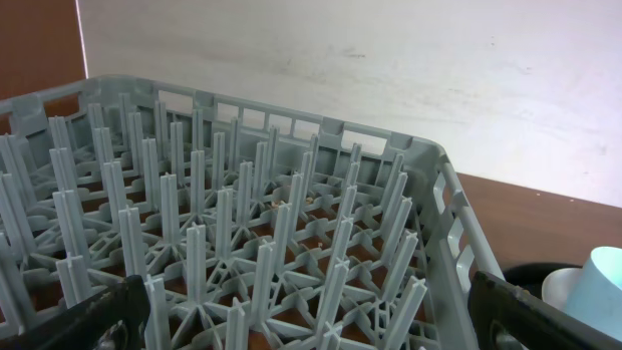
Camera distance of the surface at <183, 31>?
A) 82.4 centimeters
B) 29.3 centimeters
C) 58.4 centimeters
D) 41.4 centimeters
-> C
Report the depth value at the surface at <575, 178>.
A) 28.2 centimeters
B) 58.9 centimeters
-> B
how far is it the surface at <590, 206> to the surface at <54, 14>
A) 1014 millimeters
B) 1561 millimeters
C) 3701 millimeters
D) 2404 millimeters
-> A
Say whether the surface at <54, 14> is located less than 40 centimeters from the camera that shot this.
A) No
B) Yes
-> A
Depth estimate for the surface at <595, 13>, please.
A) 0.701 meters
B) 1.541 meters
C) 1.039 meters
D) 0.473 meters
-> D
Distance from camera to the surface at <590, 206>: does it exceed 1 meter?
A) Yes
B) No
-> B
